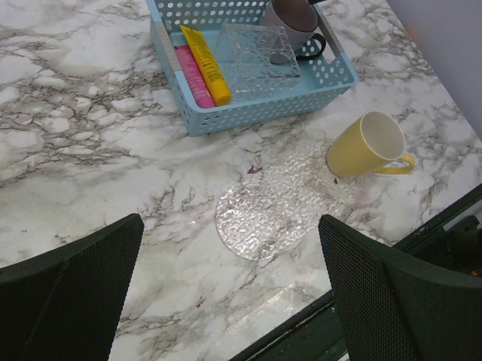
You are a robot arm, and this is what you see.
Prompt: For the yellow tube at column 212, row 74, what's the left/right correction for the gripper, in inches?
Response: Left 1.6 inches.

Prompt: How far must I push the gripper forward so the fingertips line up with the cream mug at column 352, row 150, in inches?
Response: 9.2 inches.

Prompt: Is the gripper currently to the right of the cream mug at column 352, row 150, so that it must move left?
Response: Nope.

